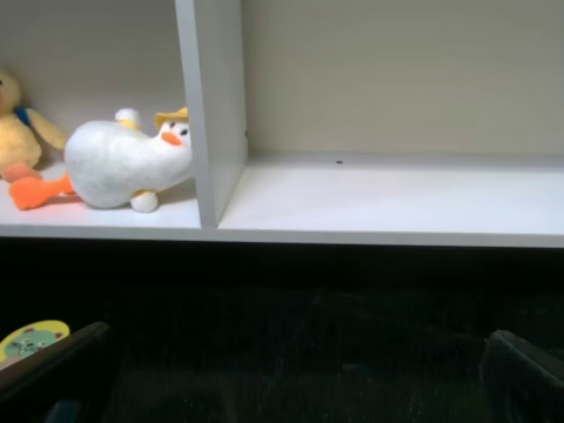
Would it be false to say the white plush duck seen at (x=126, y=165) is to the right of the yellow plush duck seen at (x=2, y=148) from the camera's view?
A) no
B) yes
A
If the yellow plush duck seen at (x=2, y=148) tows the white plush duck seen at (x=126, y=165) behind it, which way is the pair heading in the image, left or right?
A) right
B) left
B
